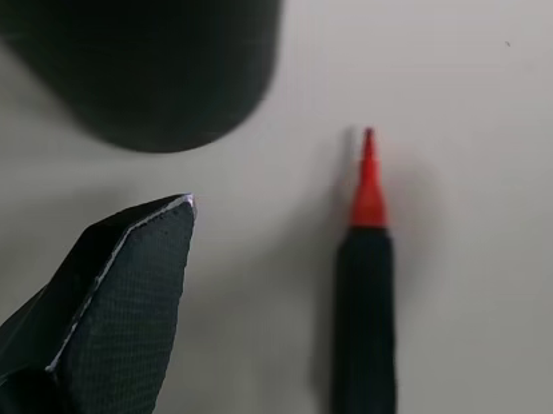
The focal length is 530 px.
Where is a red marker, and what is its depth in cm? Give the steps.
Position in the image: (366, 285)
Opposite edges: (333, 306), (393, 306)
Size in the image = 393 - 333 = 60 px
Real size ~ 1.4 cm
Depth = focal length * real size / size in the image = 530 * 1.4 / 60 = 12.4 cm
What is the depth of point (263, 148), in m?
0.138
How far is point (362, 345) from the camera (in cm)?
11.6
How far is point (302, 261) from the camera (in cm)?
12.8
